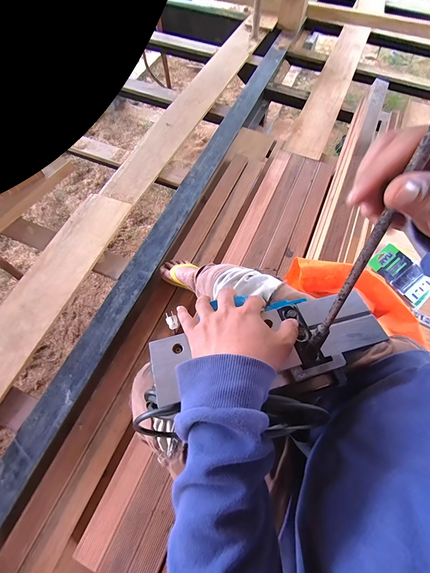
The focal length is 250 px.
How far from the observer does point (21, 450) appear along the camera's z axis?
661mm

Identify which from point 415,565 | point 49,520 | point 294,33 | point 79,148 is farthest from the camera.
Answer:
point 294,33

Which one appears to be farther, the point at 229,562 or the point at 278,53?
the point at 278,53

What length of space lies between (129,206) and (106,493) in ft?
3.02

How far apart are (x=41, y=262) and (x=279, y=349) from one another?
91.9 cm

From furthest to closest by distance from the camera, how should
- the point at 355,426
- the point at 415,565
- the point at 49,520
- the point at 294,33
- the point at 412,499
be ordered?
the point at 294,33 → the point at 49,520 → the point at 355,426 → the point at 412,499 → the point at 415,565

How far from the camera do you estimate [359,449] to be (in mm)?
248

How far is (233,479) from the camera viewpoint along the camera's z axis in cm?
18.4

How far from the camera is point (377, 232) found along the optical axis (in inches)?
6.97

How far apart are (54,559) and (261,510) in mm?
791

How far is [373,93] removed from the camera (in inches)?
49.07

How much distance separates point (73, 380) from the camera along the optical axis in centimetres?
72.8

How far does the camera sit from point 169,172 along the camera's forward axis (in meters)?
1.08

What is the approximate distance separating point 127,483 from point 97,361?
1.108 ft

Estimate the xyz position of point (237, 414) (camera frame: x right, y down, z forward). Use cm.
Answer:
(1.7, 9.9, 19.1)

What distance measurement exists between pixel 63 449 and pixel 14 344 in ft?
1.12

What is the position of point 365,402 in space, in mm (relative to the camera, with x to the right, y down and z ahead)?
(175, 135, 288)

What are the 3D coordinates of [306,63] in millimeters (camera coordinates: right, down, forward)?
(684, -1670, 1849)

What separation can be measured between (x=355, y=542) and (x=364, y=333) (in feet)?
0.65

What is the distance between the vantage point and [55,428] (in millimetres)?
682

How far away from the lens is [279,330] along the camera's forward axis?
0.27m

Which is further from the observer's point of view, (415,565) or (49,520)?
(49,520)

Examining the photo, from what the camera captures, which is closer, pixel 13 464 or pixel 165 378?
pixel 165 378
